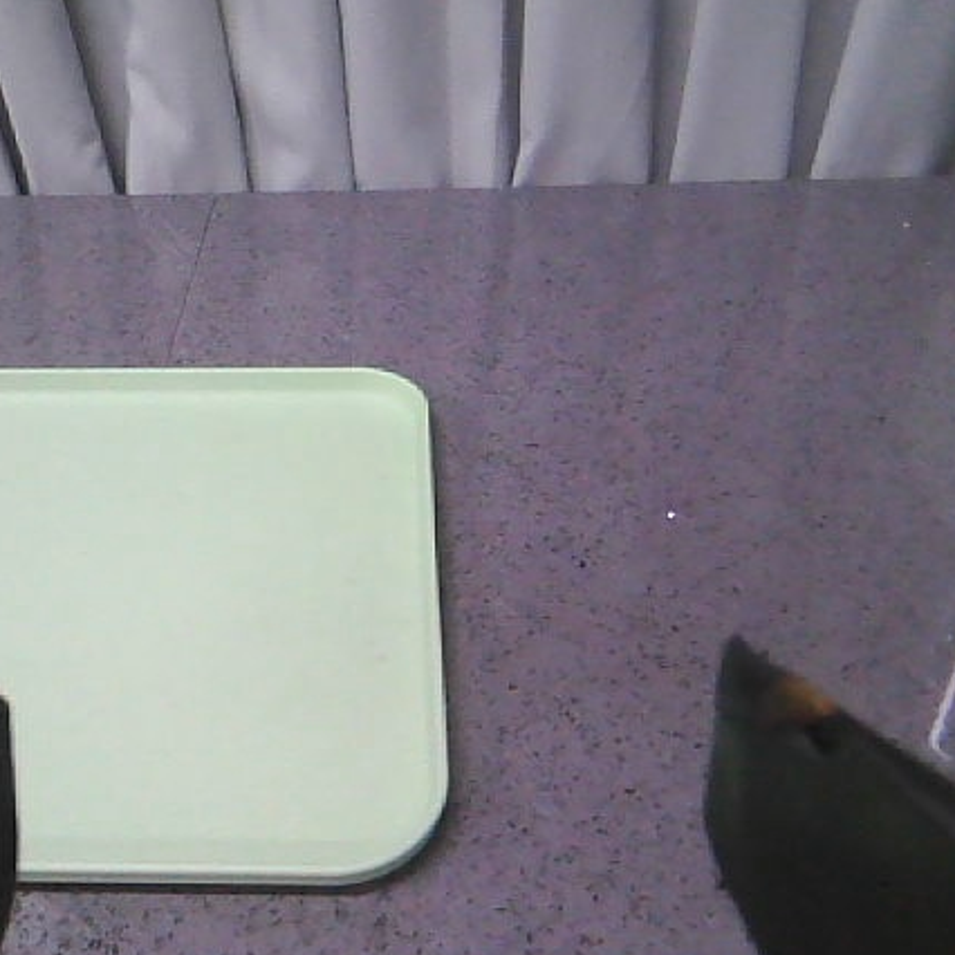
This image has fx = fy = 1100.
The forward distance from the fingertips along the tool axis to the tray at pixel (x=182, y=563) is 289 mm.
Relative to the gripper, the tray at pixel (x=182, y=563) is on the left.
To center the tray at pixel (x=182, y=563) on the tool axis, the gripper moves 63 mm to the left and 120 mm down.
